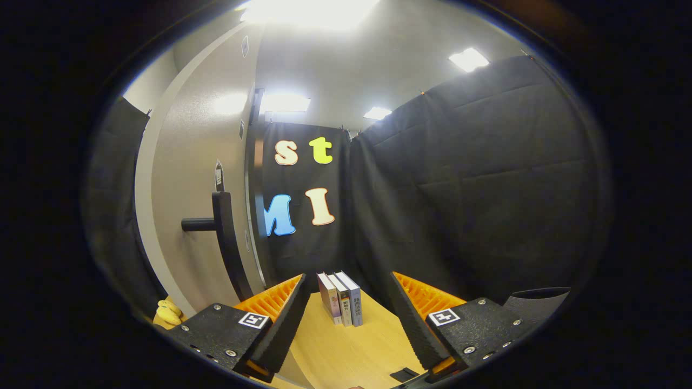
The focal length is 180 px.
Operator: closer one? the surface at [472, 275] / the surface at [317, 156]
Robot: The surface at [472, 275]
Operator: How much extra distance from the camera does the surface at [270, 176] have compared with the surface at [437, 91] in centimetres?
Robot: Around 51.1cm
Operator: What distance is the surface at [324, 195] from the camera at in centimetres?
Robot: Around 130.6cm
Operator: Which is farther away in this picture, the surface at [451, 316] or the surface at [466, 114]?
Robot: The surface at [466, 114]
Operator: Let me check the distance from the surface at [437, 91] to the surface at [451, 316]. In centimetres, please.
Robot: Around 100.6cm
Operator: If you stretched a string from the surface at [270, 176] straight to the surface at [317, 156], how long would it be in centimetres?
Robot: Around 41.3cm
